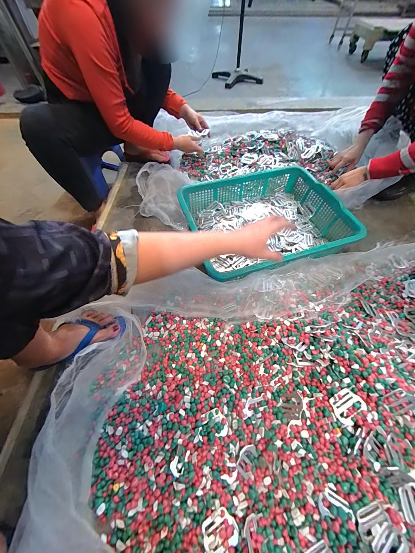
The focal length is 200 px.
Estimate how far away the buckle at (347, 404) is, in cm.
39.0
